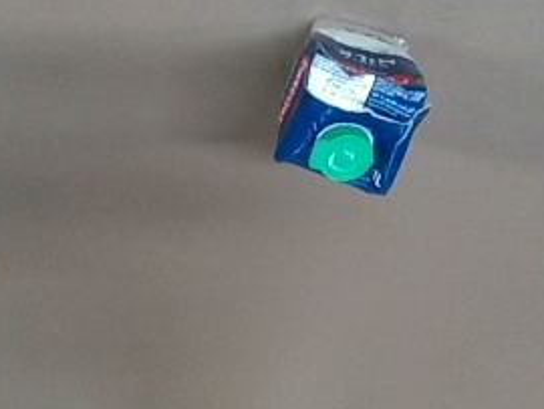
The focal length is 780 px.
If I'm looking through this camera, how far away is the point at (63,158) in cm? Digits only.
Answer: 63.8
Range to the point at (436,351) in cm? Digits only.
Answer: 68.0
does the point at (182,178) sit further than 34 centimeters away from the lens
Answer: Yes
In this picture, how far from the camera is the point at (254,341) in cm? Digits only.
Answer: 68.4
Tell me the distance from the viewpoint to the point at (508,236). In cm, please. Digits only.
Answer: 64.3
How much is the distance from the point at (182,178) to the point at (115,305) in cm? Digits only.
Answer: 12.9
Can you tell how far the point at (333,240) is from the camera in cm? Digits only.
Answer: 65.1
